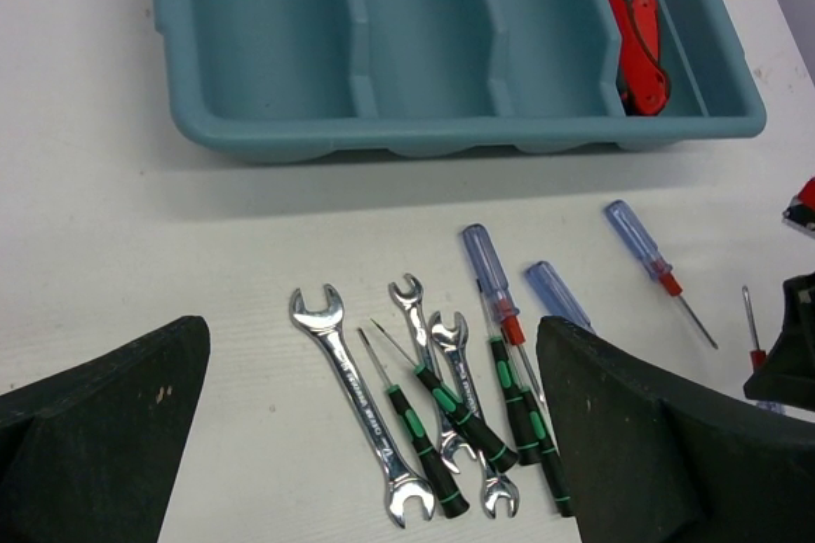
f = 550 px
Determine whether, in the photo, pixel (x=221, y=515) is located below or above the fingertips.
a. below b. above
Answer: a.
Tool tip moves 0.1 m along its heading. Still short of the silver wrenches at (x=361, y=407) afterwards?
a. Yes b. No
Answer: b.
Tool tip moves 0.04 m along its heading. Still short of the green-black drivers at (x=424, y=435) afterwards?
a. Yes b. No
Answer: a.
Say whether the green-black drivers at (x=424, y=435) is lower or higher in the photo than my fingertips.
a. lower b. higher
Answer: a.
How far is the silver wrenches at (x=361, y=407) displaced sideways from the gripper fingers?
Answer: Left by 1.6 cm.
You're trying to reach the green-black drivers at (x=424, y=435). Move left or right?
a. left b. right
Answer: b.
